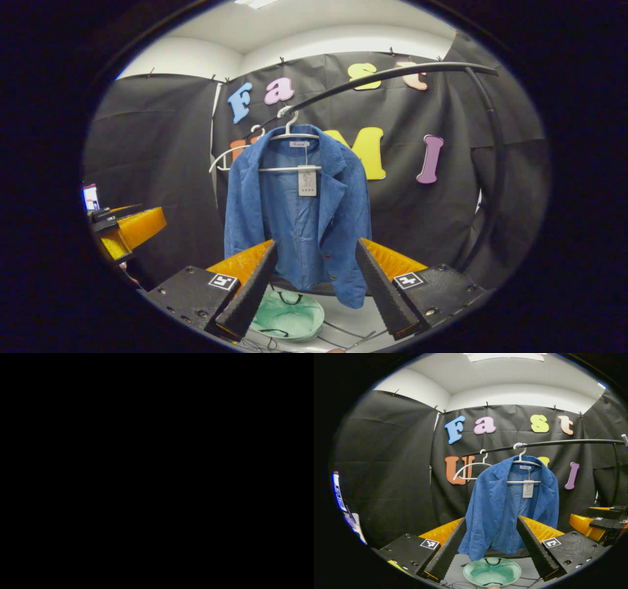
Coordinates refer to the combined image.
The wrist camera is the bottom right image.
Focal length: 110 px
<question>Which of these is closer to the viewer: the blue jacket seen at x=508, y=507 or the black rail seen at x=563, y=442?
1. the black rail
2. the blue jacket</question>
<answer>1</answer>
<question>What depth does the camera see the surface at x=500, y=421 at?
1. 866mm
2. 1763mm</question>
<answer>1</answer>
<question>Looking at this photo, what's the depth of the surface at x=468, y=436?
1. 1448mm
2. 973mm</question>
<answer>2</answer>
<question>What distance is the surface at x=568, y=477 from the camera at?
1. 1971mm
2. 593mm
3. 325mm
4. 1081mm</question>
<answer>2</answer>
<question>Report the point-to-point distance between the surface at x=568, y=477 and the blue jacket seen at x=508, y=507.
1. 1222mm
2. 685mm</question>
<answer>2</answer>
